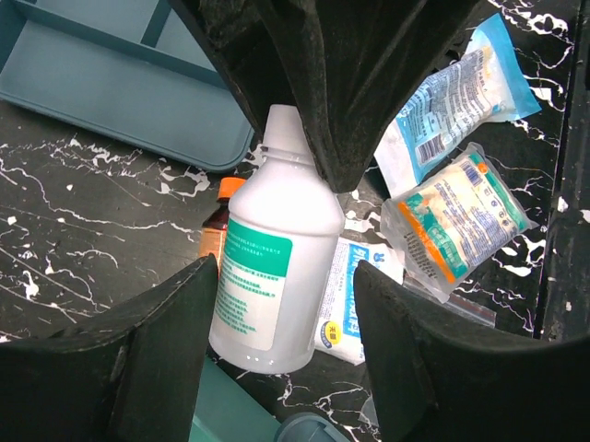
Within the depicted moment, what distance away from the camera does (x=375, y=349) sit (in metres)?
0.109

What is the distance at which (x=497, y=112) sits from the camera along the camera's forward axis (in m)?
0.323

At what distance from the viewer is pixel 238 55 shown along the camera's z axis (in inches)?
4.81

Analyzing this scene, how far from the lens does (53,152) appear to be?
0.287 metres

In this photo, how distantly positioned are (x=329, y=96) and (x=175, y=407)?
95mm

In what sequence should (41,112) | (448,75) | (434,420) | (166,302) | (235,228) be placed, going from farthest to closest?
(448,75)
(41,112)
(235,228)
(166,302)
(434,420)

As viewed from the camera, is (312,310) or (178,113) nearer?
(312,310)

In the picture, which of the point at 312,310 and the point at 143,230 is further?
the point at 143,230

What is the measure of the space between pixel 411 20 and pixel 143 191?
249mm

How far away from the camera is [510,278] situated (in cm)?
32.1

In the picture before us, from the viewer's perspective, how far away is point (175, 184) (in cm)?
29.6

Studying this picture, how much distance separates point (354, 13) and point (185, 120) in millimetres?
236

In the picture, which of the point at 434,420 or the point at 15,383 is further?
the point at 434,420

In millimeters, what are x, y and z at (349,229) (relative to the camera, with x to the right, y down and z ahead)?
(52, 5, 309)

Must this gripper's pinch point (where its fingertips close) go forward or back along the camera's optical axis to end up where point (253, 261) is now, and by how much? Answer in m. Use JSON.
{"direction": "back", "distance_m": 0.024}

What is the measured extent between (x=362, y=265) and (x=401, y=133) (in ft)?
0.615

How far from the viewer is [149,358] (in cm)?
7.9

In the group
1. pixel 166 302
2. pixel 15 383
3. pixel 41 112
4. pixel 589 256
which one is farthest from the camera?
pixel 589 256

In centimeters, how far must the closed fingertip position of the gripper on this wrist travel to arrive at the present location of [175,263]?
16.4

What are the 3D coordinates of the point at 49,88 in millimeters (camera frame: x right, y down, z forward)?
(-195, -110, 291)

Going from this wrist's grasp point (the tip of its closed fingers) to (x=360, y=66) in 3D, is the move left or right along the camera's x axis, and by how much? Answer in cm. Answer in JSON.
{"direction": "right", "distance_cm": 2.2}

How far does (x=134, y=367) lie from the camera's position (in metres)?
0.071

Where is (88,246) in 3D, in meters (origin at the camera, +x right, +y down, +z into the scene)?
(-0.156, 0.018, 0.281)

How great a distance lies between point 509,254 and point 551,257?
45 mm

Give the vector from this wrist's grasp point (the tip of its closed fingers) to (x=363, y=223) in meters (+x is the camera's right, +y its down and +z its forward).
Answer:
(0.066, -0.019, 0.162)

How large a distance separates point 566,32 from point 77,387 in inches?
19.46

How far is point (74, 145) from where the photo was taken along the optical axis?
29.0 cm
